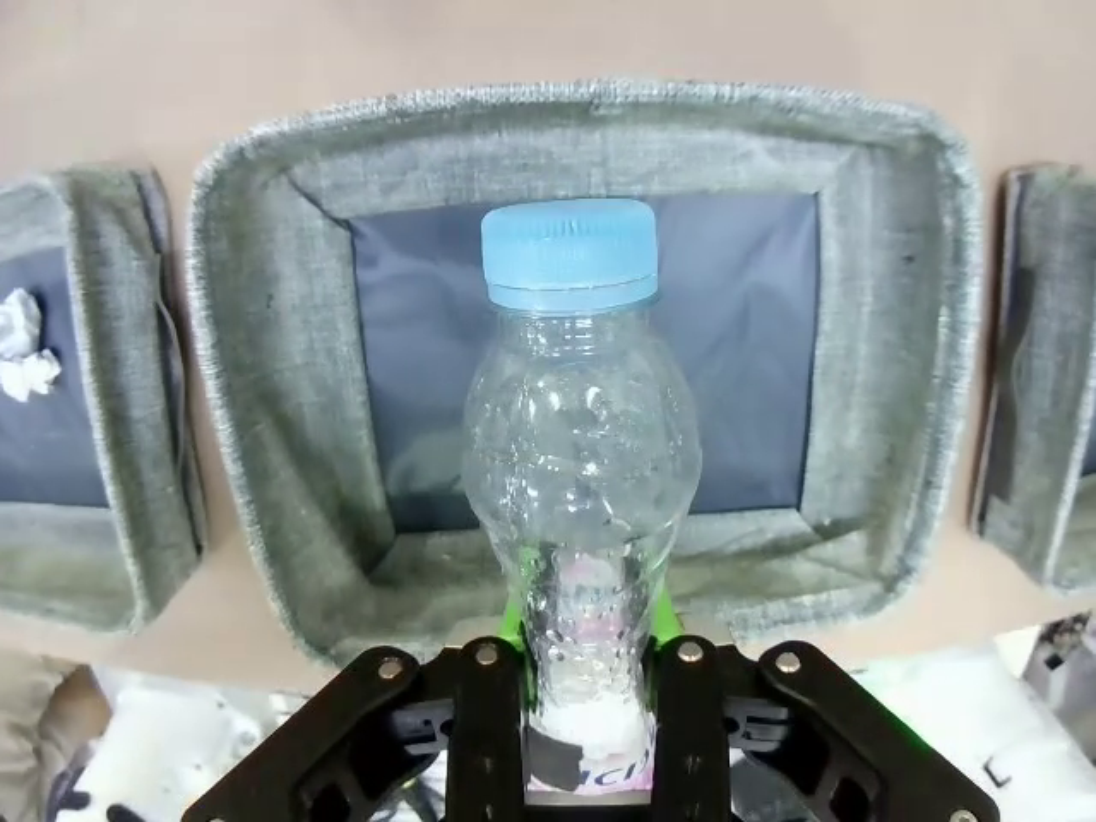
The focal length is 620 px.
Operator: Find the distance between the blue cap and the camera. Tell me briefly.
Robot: Depth: 9.2 cm.
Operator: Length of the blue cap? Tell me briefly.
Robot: around 2.8 cm
